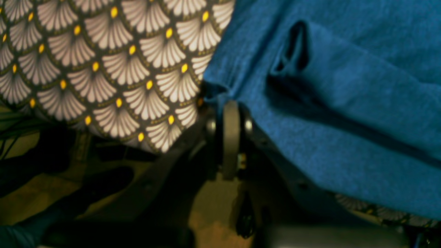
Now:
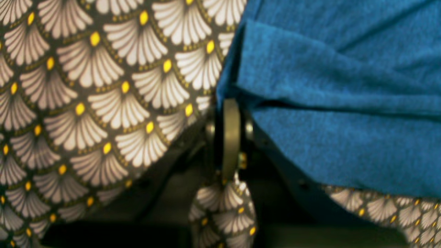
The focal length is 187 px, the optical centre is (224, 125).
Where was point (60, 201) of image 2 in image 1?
[106, 46]
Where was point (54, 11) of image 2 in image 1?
out of view
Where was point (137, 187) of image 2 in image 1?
on the gripper
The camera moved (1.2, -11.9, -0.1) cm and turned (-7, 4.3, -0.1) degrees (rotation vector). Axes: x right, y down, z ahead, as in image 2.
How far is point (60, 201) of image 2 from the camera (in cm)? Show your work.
Same point in image 1: (106, 46)
Lens distortion: small
With the camera's turn undone = (106, 46) rotated by (7, -4.3, 0.1) degrees = (77, 12)
Shift in y = 12 - 201 = -189 px
Pixels from centre = 12 - 125 = -113 px
Depth = (focal length × move down - pixels from centre × move ahead) / shift = (187 × (-11.9) - (-113) × (-0.1)) / (-189) = (-2225.3 - 11.3) / (-189) = -2236.6 / (-189) = 11.8 cm
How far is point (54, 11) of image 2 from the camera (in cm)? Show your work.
Same point in image 1: out of view, so can't triangulate
Estimated depth ≈ 9.3 cm
